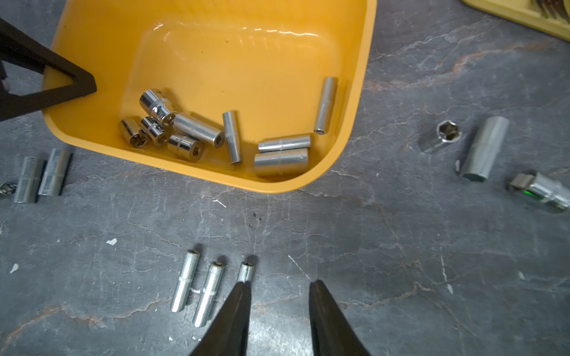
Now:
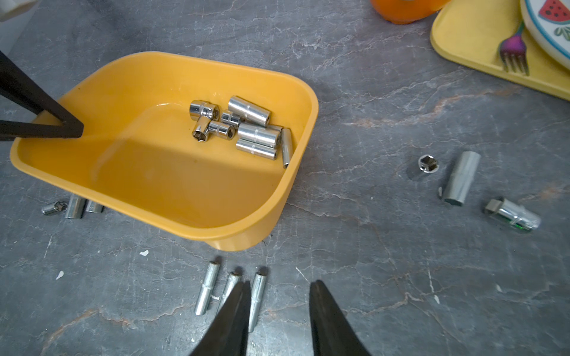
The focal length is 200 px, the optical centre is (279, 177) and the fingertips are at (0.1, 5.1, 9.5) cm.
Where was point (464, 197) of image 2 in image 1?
[488, 171]
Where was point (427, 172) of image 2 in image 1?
[446, 142]
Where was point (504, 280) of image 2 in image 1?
[527, 266]
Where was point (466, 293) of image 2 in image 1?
[484, 281]
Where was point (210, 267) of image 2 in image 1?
[188, 257]
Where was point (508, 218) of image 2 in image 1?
[539, 195]
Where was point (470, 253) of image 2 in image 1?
[490, 236]
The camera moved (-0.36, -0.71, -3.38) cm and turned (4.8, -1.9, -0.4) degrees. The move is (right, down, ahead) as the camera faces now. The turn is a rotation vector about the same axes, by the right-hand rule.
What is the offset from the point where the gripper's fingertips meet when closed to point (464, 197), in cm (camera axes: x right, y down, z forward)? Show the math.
Match in image 1: (488, 171)
Lens distortion: small
Without the rotation = (488, 171) rotated by (-4.8, 1.9, 0.4) degrees = (503, 189)
Parallax in x = 503 - 464 = 39 px
Pixels from centre = 503 - 279 = 224 px
Depth = (focal length · move right - pixels from centre · move ahead) / parallax = (200 · (-0.36) - 224 · (-3.38)) / 39 = (-72 - (-757.12)) / 39 = 685.12 / 39 = 17.6 cm
Right of the camera ≈ 16.4 cm
Down from the camera ≈ 1.6 cm
Offset = (right, down, depth) - fingertips = (16.4, 1.6, 17.6) - (0.1, 5.1, 9.5) = (16.3, -3.5, 8.1) cm
Between the fingers? no
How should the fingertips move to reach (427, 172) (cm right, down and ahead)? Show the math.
Match in image 1: (446, 142)
Lens distortion: small
Without the rotation = (446, 142) rotated by (-4.8, 1.9, 0.4) degrees = (456, 160)
Parallax in x = 456 - 427 = 29 px
Pixels from centre = 456 - 279 = 177 px
Depth = (focal length · move right - pixels from centre · move ahead) / parallax = (200 · (-0.36) - 177 · (-3.38)) / 29 = (-72 - (-598.26)) / 29 = 526.26 / 29 = 18.1 cm
Right of the camera = (x - centre x) · depth / focal length = (427 - 279) · 18.1 / 200 = 13.4 cm
Down from the camera = (y - centre y) · depth / focal length = (172 - 177) · 18.1 / 200 = -0.5 cm
Offset = (right, down, depth) - fingertips = (13.4, -0.5, 18.1) - (0.1, 5.1, 9.5) = (13.3, -5.6, 8.6) cm
Between the fingers? no
